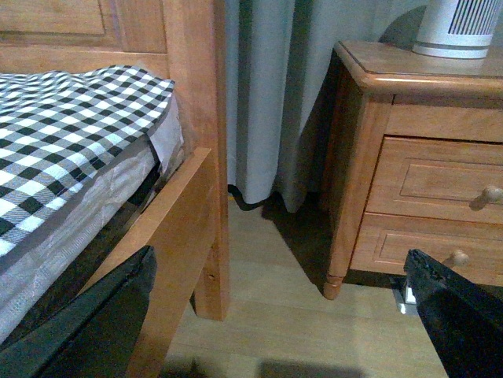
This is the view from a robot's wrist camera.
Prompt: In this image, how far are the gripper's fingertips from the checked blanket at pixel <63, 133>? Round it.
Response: Right now, the checked blanket at pixel <63, 133> is 22 cm from the gripper tips.

